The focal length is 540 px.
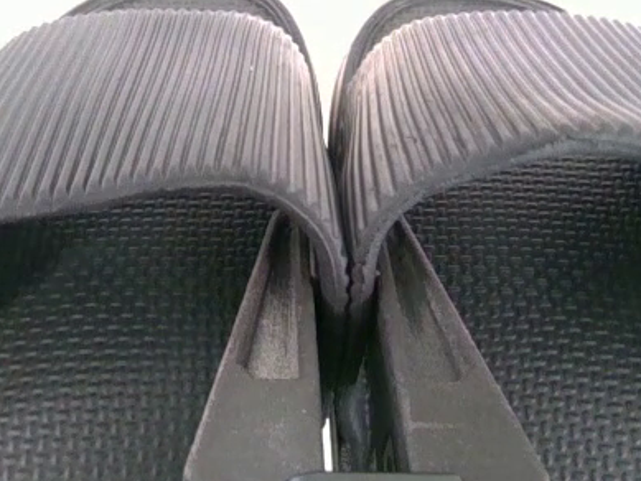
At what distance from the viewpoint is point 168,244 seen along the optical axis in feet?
0.386

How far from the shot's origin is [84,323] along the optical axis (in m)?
0.110

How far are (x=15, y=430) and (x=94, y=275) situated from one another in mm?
34

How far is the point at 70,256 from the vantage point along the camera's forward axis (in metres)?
0.116

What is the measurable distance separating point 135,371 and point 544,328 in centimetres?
8.4

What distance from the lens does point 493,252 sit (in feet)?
0.387

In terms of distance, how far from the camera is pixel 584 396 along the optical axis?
10.6 cm

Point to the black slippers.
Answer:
[102, 144]

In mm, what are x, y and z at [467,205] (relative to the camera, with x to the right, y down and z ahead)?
(32, -8, 119)

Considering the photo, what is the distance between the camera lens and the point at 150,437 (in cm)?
9.9

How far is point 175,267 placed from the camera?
115mm

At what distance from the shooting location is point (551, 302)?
116 millimetres

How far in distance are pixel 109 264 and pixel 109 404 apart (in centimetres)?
3.0

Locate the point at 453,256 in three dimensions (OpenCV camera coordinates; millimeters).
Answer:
(28, 3, 116)

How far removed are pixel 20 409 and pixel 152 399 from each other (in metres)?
0.025
